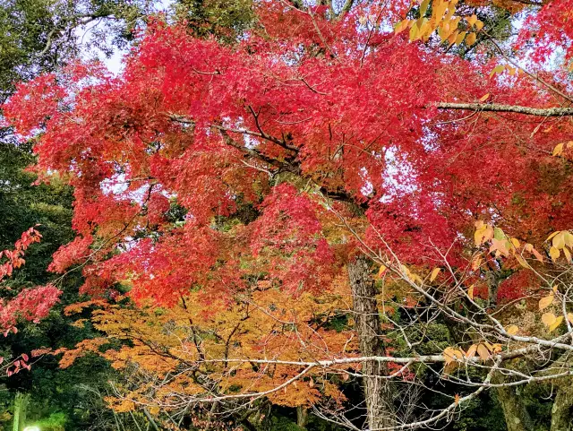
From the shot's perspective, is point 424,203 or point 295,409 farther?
point 295,409

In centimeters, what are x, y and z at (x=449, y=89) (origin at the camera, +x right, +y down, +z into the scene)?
(237, -183, 726)

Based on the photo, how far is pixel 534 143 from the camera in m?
6.71

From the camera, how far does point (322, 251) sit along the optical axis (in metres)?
6.79

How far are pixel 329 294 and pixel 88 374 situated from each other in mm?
9881

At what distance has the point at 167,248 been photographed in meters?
7.64

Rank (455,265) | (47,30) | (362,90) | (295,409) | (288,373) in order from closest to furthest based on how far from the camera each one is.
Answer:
(362,90) → (455,265) → (288,373) → (47,30) → (295,409)

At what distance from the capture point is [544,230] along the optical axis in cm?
755

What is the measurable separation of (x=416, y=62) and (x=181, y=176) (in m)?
3.80

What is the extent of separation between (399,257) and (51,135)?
5367 millimetres

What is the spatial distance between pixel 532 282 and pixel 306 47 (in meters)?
6.31

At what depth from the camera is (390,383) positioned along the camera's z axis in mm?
7688

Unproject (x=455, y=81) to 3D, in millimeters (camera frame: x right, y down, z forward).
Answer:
(2486, -1979, 7375)

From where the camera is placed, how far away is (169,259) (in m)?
7.57

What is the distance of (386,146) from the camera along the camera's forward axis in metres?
6.44

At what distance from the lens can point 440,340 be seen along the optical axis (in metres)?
16.4

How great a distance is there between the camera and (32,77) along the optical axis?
12.7m

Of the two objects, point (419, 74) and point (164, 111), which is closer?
point (419, 74)

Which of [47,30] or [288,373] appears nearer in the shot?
[288,373]

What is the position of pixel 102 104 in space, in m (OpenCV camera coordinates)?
(-2.66, -1.61, 7.24)

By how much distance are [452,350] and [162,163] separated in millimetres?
6893

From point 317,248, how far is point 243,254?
1904 mm

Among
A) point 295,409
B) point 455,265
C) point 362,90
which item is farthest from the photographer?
point 295,409
